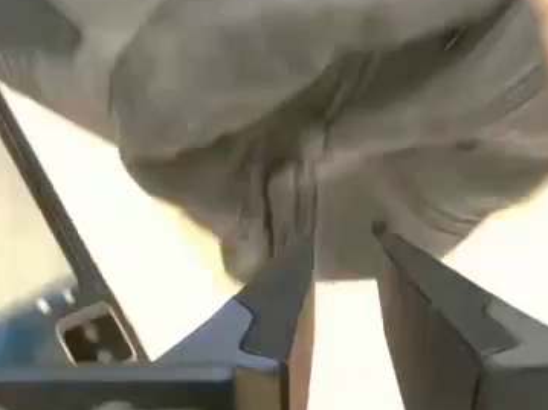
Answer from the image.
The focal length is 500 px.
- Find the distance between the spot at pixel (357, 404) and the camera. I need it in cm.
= 28.8
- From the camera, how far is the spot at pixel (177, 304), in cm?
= 33.1
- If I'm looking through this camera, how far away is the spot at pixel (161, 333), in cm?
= 33.9
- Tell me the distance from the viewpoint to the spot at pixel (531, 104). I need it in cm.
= 22.2
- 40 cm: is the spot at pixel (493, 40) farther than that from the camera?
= no
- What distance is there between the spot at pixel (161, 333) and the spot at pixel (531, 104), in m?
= 0.263
